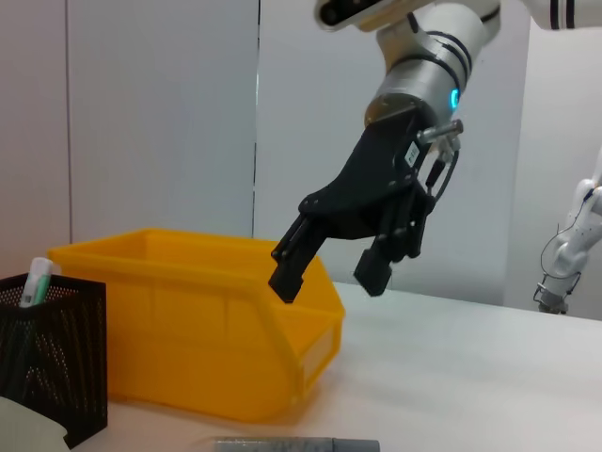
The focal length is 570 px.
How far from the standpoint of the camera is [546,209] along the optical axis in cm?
223.5

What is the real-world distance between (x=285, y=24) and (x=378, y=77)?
6.64 inches

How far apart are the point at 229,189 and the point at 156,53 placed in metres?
0.248

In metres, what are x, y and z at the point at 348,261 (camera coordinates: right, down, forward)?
(0.085, 0.051, 0.906)

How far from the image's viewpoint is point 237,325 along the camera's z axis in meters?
0.425

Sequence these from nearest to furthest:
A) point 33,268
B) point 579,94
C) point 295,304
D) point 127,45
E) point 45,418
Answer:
point 45,418 < point 33,268 < point 295,304 < point 127,45 < point 579,94

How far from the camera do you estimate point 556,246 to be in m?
1.886

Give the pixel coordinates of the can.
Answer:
(282, 444)

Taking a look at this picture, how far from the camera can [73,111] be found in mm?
573

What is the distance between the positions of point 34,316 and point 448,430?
31.2cm

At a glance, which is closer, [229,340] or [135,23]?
[229,340]

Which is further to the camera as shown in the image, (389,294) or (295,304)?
(389,294)

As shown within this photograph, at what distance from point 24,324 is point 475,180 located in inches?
25.61

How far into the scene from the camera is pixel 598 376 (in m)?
0.569

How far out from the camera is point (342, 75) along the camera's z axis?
869 millimetres

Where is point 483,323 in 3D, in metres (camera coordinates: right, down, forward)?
(0.234, 0.118, 0.718)

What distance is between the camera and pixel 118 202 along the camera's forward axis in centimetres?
64.4

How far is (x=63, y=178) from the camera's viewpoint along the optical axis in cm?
56.8
